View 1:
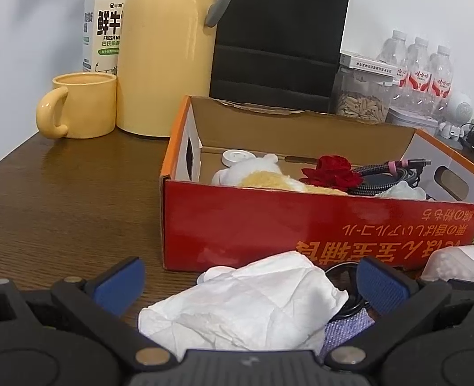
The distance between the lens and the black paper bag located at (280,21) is 0.51 m.
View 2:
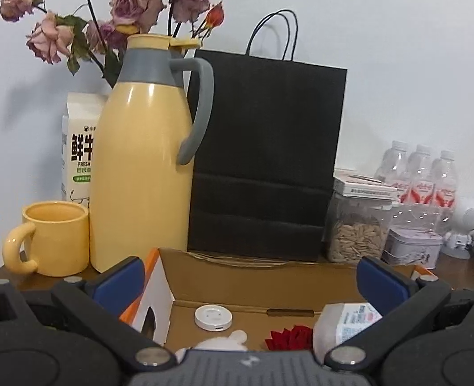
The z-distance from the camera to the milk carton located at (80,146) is 0.45 m.
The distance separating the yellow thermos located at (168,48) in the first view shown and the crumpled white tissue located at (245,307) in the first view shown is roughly 0.34 m.
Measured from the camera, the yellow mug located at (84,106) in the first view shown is 0.39 m away.
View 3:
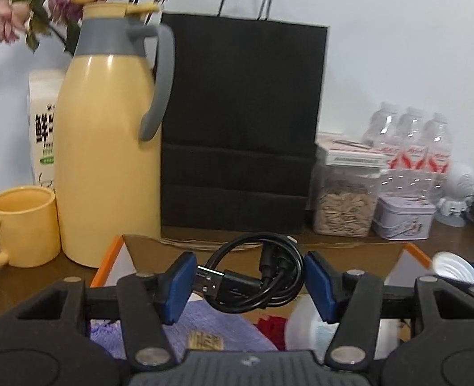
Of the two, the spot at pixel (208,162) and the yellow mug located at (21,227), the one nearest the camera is the yellow mug located at (21,227).
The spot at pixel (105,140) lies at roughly 0.33 m from the camera.
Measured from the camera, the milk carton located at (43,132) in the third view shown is 0.40 m away.
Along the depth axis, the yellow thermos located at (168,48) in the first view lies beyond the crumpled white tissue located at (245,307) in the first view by 0.22 m.
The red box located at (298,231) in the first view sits 0.21 m from the camera.
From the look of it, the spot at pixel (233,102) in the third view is 0.47 m from the camera.
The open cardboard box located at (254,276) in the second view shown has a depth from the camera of 0.37 m.
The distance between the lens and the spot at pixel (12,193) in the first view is 0.28 m.
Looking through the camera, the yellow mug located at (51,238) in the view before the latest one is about 0.36 m away.
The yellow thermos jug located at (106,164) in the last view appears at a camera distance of 0.34 m.
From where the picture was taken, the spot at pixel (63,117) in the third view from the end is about 0.39 m away.
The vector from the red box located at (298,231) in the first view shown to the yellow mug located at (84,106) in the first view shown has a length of 0.33 m.
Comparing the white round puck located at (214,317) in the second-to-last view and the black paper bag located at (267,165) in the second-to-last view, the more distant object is the black paper bag.
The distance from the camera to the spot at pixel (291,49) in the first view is 0.53 m.
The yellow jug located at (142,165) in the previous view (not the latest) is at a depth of 0.38 m.
